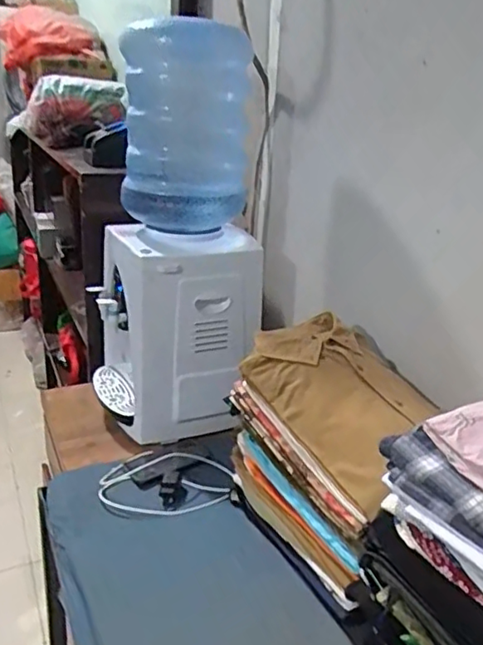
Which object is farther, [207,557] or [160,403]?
[160,403]

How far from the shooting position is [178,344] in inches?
50.55

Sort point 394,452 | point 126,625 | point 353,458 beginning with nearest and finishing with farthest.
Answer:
point 394,452, point 353,458, point 126,625

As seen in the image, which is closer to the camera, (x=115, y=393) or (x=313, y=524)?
(x=313, y=524)

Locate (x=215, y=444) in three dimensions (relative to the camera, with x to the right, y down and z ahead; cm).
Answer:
(-5.9, 27.6, 136.8)

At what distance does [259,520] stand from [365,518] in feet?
1.031

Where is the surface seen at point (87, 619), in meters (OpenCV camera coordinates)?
(-0.244, 0.472, 0.967)

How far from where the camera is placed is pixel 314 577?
898mm

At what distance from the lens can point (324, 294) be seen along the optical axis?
1.401m

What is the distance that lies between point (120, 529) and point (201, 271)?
1.662 ft

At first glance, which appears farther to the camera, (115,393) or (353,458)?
(115,393)

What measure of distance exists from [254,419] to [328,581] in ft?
0.892

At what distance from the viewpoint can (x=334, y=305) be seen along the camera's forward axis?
140.5cm

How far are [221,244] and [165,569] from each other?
0.679 metres

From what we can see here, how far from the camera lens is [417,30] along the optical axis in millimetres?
1100

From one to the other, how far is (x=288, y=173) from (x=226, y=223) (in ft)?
0.767

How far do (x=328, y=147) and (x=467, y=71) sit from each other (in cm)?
32.5

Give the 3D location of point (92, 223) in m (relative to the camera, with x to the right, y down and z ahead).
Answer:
(-0.397, -0.263, 1.625)

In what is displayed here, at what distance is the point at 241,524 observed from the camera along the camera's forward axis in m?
1.067

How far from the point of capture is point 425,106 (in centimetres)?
118.7

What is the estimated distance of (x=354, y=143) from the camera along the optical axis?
4.231ft

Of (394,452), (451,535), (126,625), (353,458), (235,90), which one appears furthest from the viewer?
(235,90)

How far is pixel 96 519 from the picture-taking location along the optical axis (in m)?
1.083
